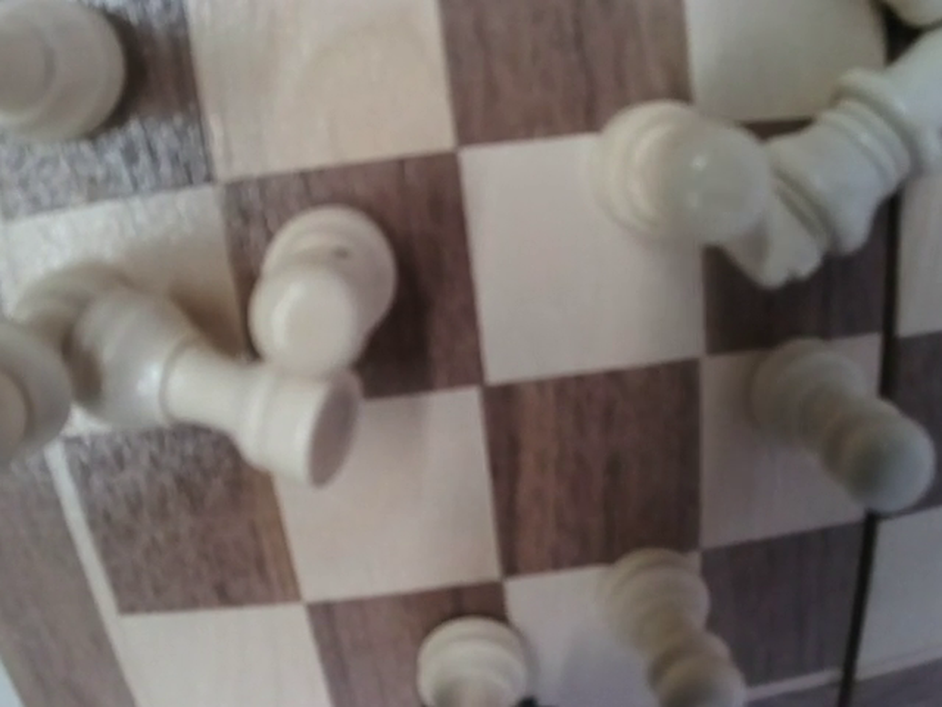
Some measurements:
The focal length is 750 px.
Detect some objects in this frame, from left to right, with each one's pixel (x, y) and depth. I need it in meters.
1. white chess pawn: [36, 388], 0.068 m
2. white chess pawn: [62, 71], 0.071 m
3. white chess rook: [133, 360], 0.078 m
4. white chess pawn: [327, 280], 0.067 m
5. white chess pawn: [467, 662], 0.102 m
6. white chess pawn: [657, 603], 0.099 m
7. white chess pawn: [664, 170], 0.067 m
8. white chess rook: [779, 206], 0.080 m
9. white chess pawn: [807, 394], 0.090 m

